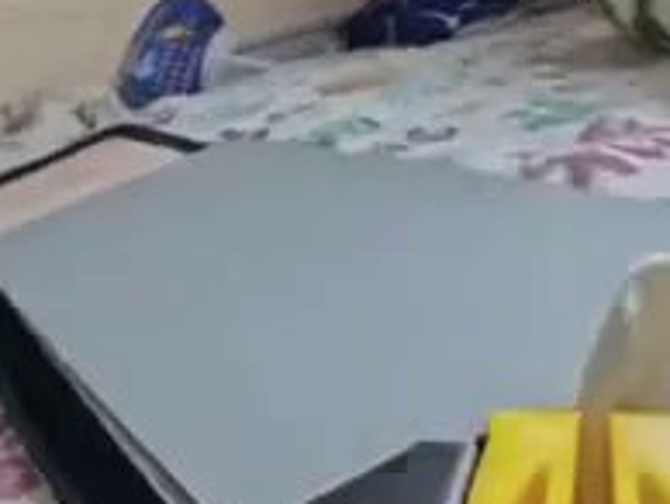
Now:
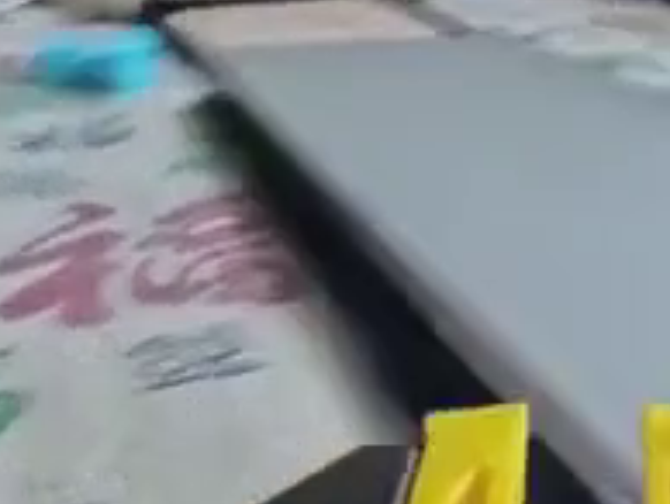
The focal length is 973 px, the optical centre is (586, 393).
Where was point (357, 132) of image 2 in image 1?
[91, 299]
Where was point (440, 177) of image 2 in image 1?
[155, 322]
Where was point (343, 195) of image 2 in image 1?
[75, 368]
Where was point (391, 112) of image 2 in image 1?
[122, 266]
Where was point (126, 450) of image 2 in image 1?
out of view
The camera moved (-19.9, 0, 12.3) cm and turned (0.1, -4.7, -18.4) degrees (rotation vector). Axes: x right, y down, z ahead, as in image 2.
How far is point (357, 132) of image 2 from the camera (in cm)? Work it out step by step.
Same point in image 1: (91, 299)
Lens distortion: too large to triangulate
Depth ≈ 102.5 cm
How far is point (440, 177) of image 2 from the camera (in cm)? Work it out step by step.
Same point in image 1: (155, 322)
Lens distortion: too large to triangulate
Depth ≈ 90.7 cm
